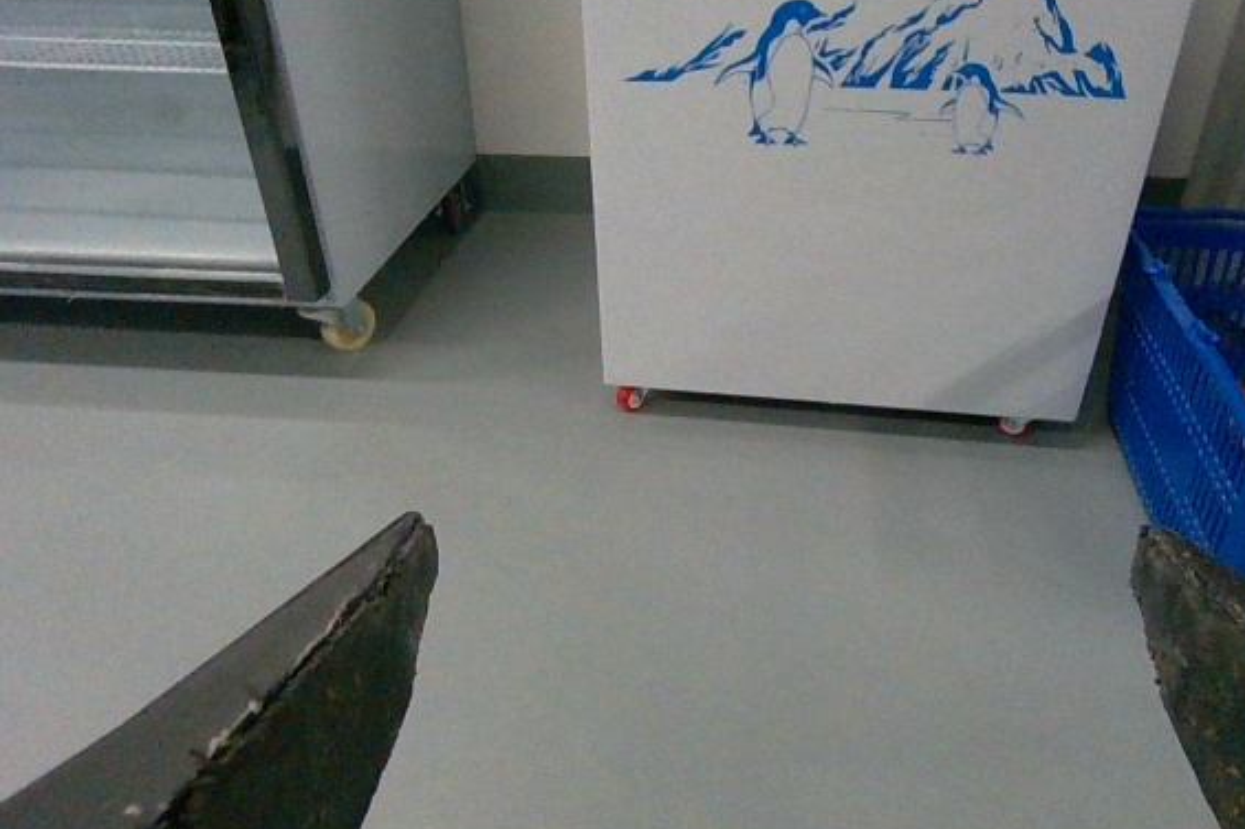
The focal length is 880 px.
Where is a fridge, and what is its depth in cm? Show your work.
Position in the image: (882, 115)
Endpoints: (589, 124), (1157, 124)
Size in the image = 1157 − 589 = 568 px
Real size ≈ 48.4 cm
Depth = focal length × real size ÷ size in the image = 880 × 48.4 ÷ 568 = 75.0 cm
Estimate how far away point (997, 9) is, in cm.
69.5
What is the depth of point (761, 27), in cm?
72.3
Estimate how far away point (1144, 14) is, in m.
0.684
